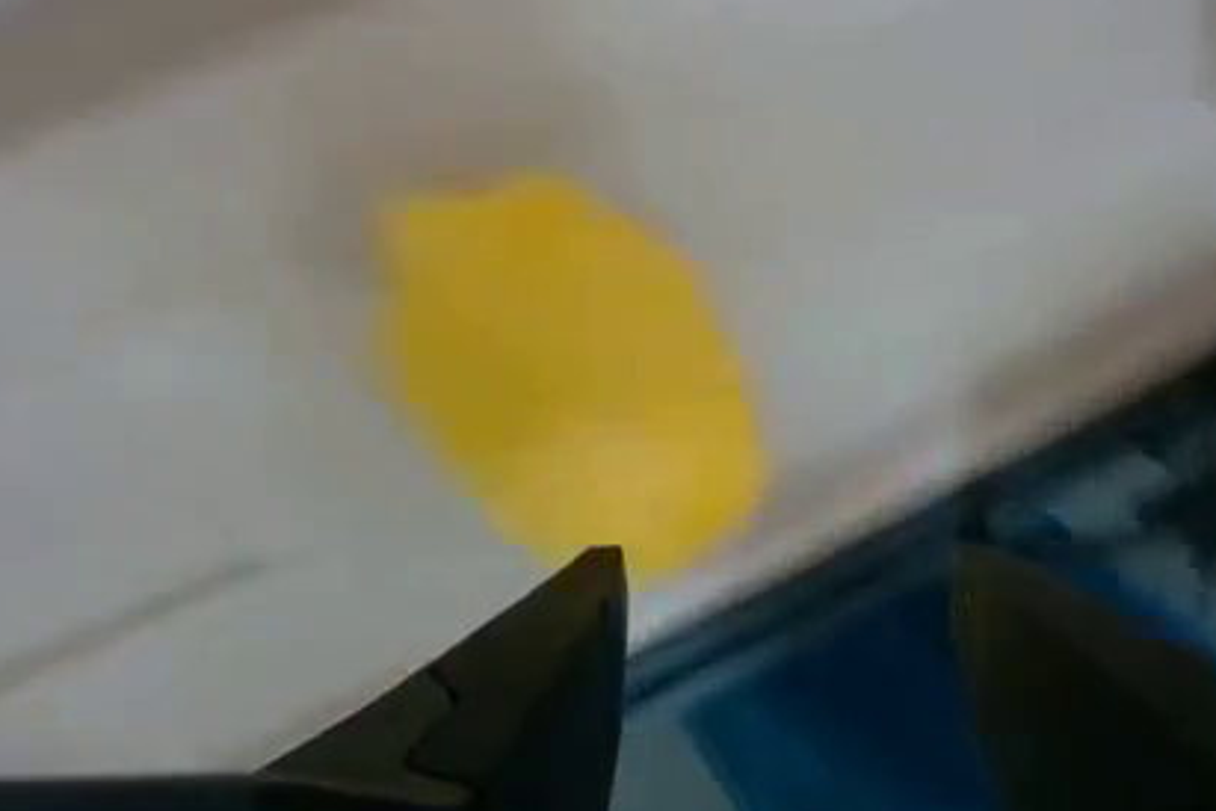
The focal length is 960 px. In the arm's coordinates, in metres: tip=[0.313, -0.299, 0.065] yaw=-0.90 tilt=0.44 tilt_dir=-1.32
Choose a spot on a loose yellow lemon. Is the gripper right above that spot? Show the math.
Loose yellow lemon: pixel (566, 368)
Going straight down, the gripper lands at: (694, 470)
Error right in the image ~ -0.016 m
Error up in the image ~ 0.019 m
Image right, in the arm's axes = (cos(yaw), sin(yaw)) = (cos(-0.90), sin(-0.90)) = (0.622, -0.783)
Image up, in the arm's axes = (-sin(yaw), cos(yaw)) = (0.783, 0.622)
Move = error right * image right + error up * image up = -0.016 * (0.622, -0.783) + 0.019 * (0.783, 0.622) = (0.005, 0.024) m
New position = tip + move = (0.313, -0.299) + (0.005, 0.024) = (0.318, -0.275) m
Distance to move = sqrt(0.005**2 + 0.024**2) = 0.025 m
Lined up (within 0.02 m)? 0.025 >= 0.02, so no
